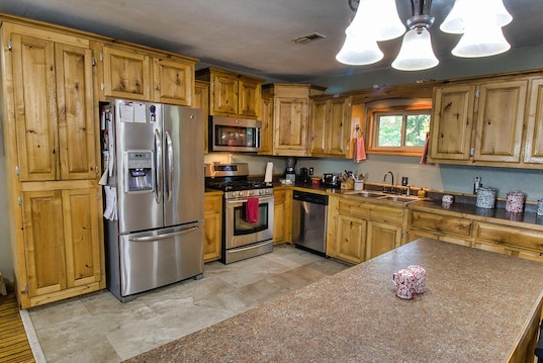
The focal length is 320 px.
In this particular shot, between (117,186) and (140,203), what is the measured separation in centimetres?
25

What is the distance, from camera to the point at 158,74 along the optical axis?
334 cm

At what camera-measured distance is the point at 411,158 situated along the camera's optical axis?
13.1 ft

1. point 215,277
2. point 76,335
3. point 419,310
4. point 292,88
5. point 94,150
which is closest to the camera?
point 419,310

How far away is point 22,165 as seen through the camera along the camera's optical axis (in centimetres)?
274

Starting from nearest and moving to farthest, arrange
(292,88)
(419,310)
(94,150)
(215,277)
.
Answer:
(419,310) < (94,150) < (215,277) < (292,88)

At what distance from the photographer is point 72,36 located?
2.86 meters

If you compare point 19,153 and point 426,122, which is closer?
point 19,153

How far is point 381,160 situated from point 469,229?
1.59 m

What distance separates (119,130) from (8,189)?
117 centimetres

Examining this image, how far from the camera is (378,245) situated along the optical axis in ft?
12.1

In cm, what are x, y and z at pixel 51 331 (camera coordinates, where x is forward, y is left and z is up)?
(262, 172, -118)

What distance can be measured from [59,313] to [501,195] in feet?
14.3

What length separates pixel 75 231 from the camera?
3035mm

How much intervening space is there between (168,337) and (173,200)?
1.30 meters

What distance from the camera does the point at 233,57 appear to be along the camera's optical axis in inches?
157

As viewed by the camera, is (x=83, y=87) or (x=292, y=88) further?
(x=292, y=88)

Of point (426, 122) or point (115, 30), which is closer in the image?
point (115, 30)

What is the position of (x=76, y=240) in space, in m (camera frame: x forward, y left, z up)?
(3.05, 1.77, -0.54)

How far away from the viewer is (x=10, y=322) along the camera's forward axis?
109 inches

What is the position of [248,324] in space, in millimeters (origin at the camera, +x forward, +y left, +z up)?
(1138, 80, -501)

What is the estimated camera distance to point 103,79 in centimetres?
304

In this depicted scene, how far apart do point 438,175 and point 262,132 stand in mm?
2391
